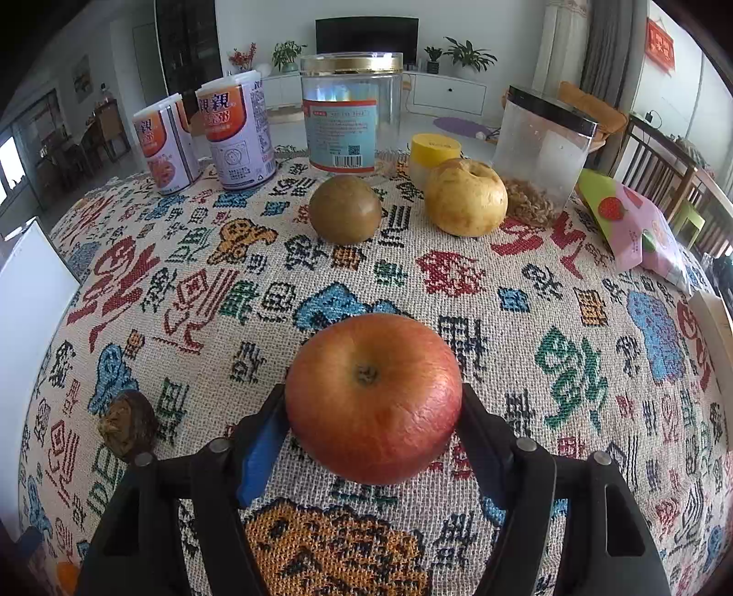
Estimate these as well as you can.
Need depth of the point at (525, 179) from the camera.
1) 20.3 cm
2) 6.7 cm
3) 14.1 cm
4) 9.7 cm
1
Need depth of the point at (287, 184) from the camera.
1) 24.7 cm
2) 41.7 cm
1
Need depth of the point at (491, 403) from the camera.
1) 13.1 cm
2) 27.6 cm
1
Need depth of the point at (324, 306) from the camera.
1) 31.7 cm
2) 16.3 cm
2
Need depth of the point at (290, 387) from the camera.
1) 9.1 cm
2) 12.8 cm
1
Need depth of the point at (447, 101) from the camera.
1) 97.5 cm
2) 52.7 cm
3) 180.4 cm
3
